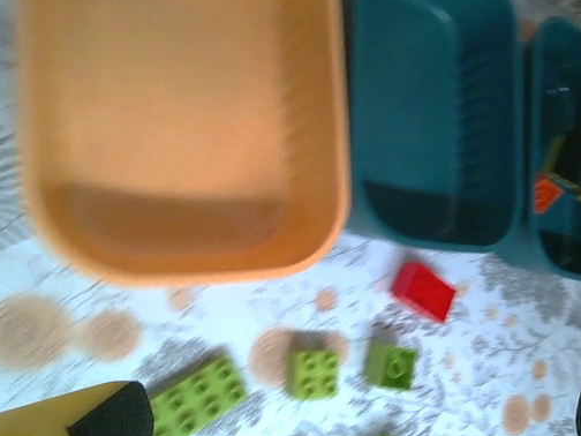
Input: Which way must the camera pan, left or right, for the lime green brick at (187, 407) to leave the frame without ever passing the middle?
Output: Right.
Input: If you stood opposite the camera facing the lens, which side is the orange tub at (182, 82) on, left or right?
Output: Right.
